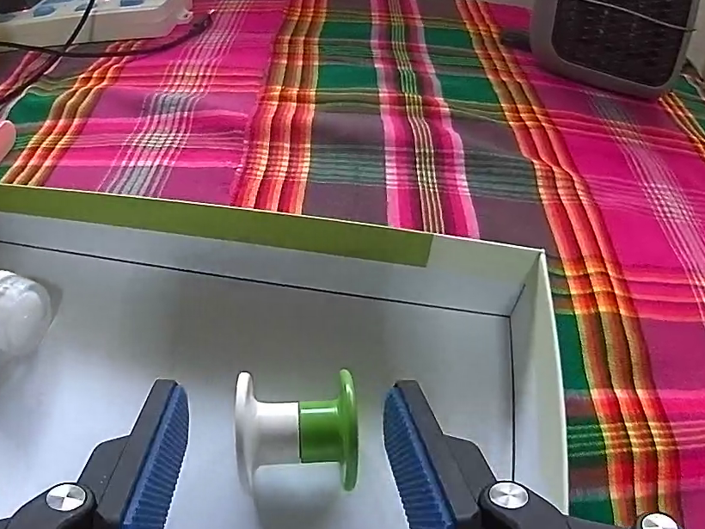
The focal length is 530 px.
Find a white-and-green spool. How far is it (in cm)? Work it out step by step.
Position in the image: (298, 432)
Opposite edges: (235, 436), (357, 431)
Apparent size = √((357 - 235)² + (436 - 431)²) = 122 px
True size ≈ 3.1 cm
Depth = focal length · true size / apparent size = 530 · 3.1 / 122 = 13.5 cm
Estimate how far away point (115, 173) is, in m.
0.250
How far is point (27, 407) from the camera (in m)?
0.163
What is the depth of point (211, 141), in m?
0.263
